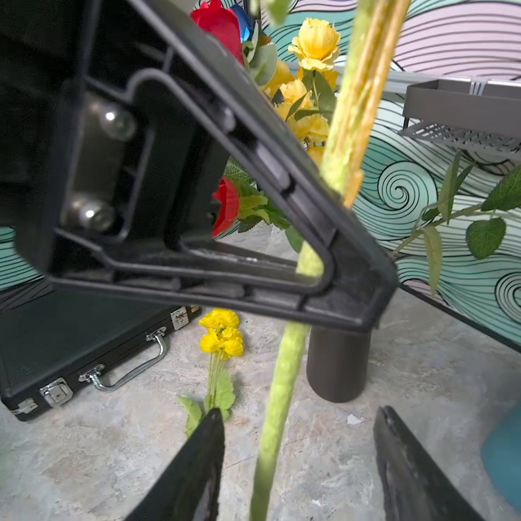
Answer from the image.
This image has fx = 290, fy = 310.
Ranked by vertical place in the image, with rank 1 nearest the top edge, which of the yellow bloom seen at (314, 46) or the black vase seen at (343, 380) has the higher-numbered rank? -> The black vase
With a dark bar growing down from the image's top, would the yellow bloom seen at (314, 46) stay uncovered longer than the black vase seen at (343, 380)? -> No
